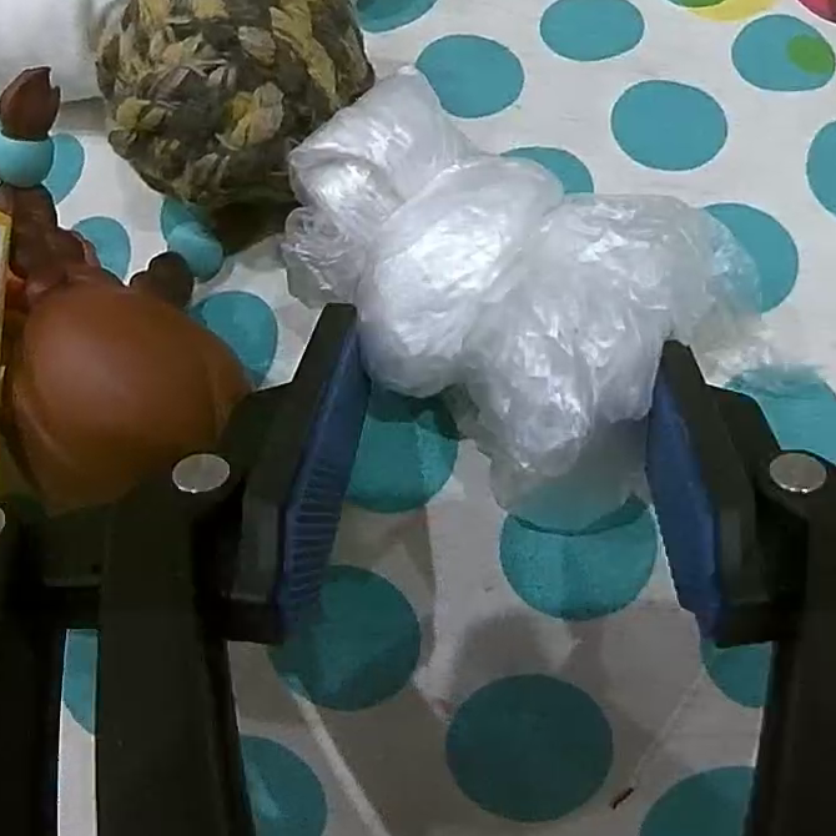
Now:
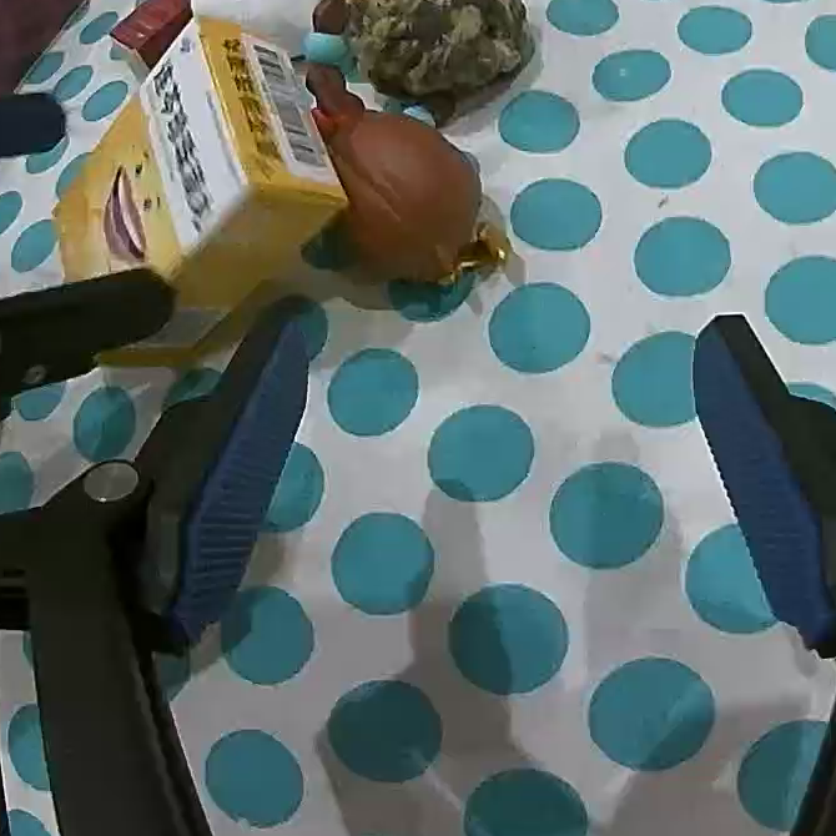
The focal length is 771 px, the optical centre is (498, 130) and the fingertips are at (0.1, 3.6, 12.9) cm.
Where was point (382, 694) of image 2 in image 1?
out of view
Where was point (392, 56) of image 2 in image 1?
[146, 156]
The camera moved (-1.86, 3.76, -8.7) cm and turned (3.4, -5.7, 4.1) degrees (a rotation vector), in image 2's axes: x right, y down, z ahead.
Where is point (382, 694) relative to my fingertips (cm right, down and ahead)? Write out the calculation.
In image 1: out of view, so can't triangulate
Depth by eye ≈ 12.8 cm
Right of the camera ≈ -2.4 cm
Down from the camera ≈ 11.8 cm
From the fingertips = (right, down, depth) − fingertips = (-2.4, 11.8, 12.8) − (0.1, 3.6, 12.9) = (-2.5, 8.2, -0.1) cm
If I closed now, would that point be between the fingertips? no
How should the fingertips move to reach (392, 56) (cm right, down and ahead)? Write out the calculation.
In image 1: (146, 156)
Lens distortion: large, but it mostly cancels out here
Without the rotation = (146, 156) rotated by (-3.4, 5.7, -4.1) degrees = (238, 222)
Parallax in y = 222 − 56 = 166 px
Pixels from centre = 222 − 130 = 92 px
Depth = (focal length × move down − pixels from centre × move ahead) ÷ parallax = (771 × 3.76 − 92 × (-8.7)) ÷ 166 = (2898.96 − (-800.4)) ÷ 166 = 3699.36 ÷ 166 = 22.3 cm
Right of the camera = (x − centre x) × depth ÷ focal length = (392 − 498) × 22.3 ÷ 771 = -3.1 cm
Down from the camera = (y − centre y) × depth ÷ focal length = (56 − 130) × 22.3 ÷ 771 = -2.1 cm
From the fingertips = (right, down, depth) − fingertips = (-3.1, -2.1, 22.3) − (0.1, 3.6, 12.9) = (-3.2, -5.7, 9.4) cm
If I closed now, would that point be between the fingertips? no
